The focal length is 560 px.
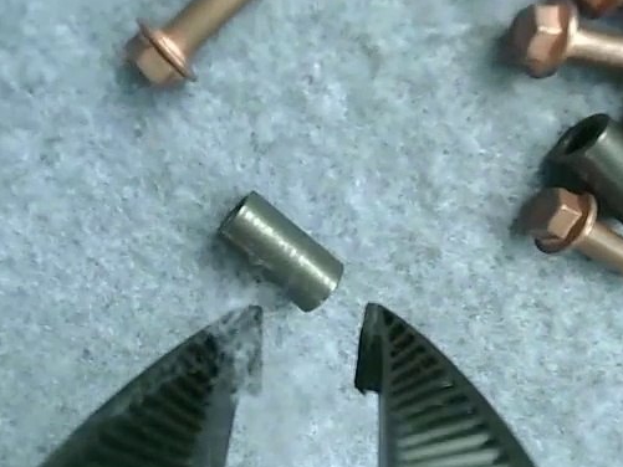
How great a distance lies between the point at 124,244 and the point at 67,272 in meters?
0.019

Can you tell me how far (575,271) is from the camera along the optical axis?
17.2cm

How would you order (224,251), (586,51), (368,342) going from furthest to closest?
1. (224,251)
2. (586,51)
3. (368,342)

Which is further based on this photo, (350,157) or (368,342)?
(350,157)

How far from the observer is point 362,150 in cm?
15.8

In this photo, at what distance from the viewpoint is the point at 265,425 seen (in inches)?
7.13

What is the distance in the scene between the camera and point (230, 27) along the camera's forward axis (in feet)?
0.481

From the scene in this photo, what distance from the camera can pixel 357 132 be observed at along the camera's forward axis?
156 mm

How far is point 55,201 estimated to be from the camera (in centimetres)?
15.7

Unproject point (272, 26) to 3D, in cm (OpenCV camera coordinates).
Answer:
(-1.0, -5.5, 14.7)

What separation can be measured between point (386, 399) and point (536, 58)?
95 mm

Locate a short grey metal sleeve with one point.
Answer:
(280, 251)

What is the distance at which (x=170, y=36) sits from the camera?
5.39 inches

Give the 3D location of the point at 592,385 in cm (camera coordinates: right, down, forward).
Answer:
(9.0, 4.9, 18.3)

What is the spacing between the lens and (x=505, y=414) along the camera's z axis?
185 millimetres

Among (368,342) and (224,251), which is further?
(224,251)

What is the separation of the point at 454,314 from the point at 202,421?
10.1 cm

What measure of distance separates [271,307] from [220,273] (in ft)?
0.061
